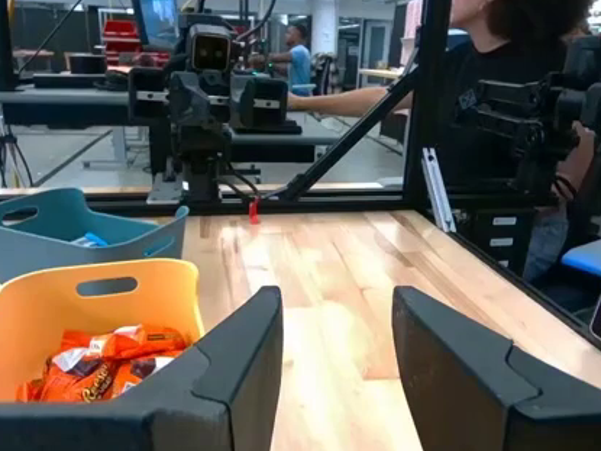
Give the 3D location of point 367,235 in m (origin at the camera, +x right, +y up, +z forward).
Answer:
(0.097, -0.015, 0.688)

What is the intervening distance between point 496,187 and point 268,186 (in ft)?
1.410

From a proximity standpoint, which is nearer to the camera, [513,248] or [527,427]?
[527,427]

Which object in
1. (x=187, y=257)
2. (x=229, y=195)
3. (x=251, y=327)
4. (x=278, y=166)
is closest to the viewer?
(x=251, y=327)

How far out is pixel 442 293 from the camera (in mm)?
527

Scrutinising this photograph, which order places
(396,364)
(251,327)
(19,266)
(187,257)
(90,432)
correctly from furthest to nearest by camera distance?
(187,257), (19,266), (396,364), (251,327), (90,432)

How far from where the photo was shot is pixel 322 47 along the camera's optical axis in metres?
4.162

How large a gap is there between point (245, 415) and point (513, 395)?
0.036 metres

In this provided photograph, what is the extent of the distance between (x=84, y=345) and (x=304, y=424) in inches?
7.38

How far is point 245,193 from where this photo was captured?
77.1cm

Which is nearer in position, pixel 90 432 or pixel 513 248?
pixel 90 432

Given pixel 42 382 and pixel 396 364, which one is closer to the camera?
pixel 42 382

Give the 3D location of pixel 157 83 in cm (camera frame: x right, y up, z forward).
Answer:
(-16.9, 16.8, 55.0)

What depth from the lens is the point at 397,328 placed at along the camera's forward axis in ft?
0.335

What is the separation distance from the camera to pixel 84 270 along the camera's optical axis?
1.220 feet

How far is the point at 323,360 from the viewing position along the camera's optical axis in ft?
1.320

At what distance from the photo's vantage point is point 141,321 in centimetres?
39.5

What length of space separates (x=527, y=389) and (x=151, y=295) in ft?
1.206

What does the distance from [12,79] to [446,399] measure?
3.927 feet

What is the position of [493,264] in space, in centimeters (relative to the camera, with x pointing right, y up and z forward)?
(24.8, -5.0, 60.7)

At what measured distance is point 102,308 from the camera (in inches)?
15.08

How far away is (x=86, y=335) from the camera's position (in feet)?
1.256

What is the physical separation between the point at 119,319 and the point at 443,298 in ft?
1.092
